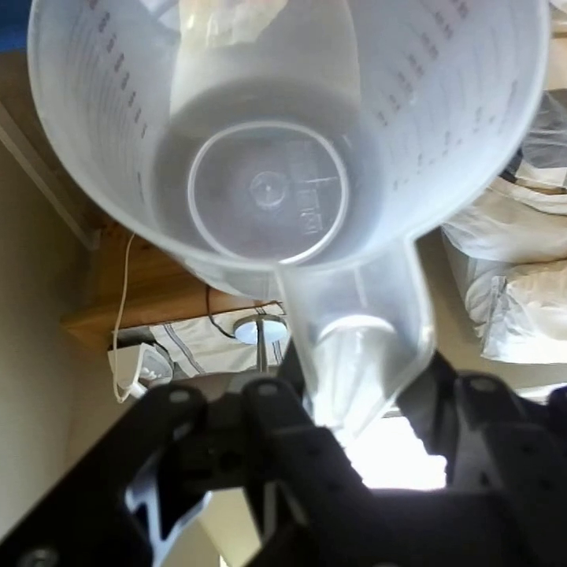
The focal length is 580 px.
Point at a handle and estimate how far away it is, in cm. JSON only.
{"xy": [357, 302], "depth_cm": 15.0}
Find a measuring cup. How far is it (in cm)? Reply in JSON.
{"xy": [279, 128], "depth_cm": 23.5}
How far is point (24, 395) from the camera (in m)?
1.475
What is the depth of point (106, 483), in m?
0.096
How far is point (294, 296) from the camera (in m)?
0.152
